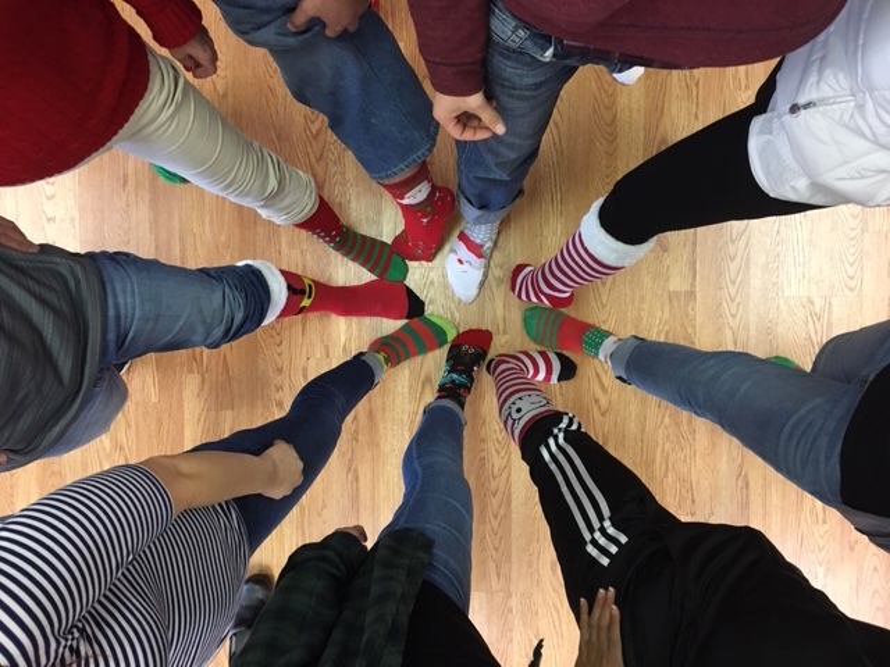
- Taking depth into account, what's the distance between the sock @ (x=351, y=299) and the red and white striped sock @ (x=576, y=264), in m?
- around 0.53 metres
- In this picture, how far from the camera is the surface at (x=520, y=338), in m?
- around 1.75 metres
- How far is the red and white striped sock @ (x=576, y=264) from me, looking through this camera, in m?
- around 1.45 metres
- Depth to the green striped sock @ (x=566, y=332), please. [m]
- around 1.67 metres
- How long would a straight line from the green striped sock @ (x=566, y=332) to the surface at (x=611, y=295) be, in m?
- around 0.14 metres
